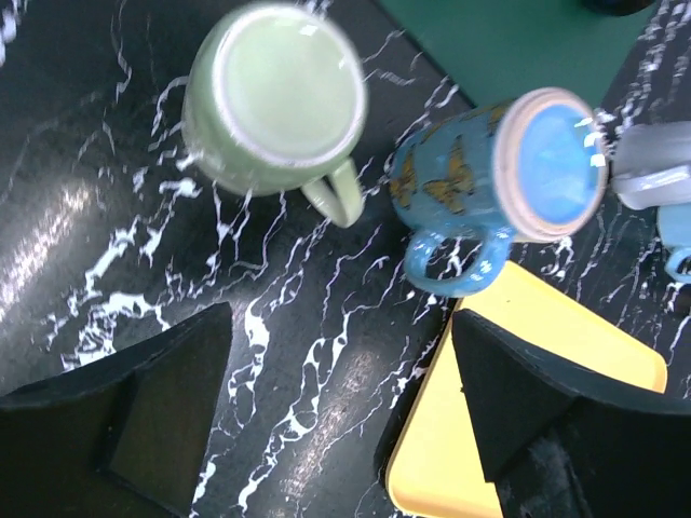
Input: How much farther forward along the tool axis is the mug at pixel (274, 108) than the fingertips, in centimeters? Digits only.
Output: 9.0
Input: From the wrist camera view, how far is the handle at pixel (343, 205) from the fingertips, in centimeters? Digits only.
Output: 10.3
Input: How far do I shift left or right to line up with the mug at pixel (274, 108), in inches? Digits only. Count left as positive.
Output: 1.2
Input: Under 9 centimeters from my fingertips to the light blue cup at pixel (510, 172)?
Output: No
